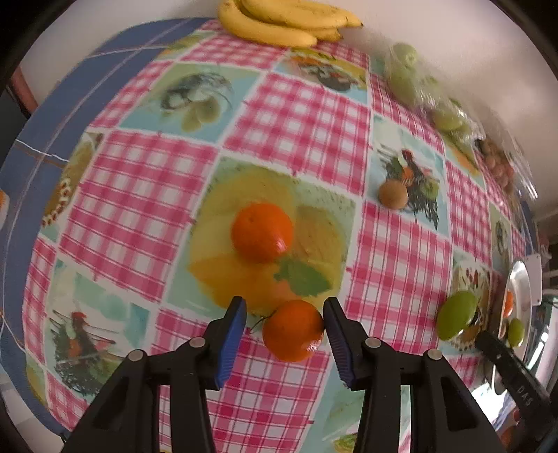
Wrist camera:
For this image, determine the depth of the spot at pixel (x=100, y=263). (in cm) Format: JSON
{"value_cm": 11.6}
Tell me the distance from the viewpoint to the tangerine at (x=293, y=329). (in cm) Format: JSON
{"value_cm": 10.2}
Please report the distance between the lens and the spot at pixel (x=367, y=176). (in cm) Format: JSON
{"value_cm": 17.3}
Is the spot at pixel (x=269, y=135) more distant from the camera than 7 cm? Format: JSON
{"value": true}
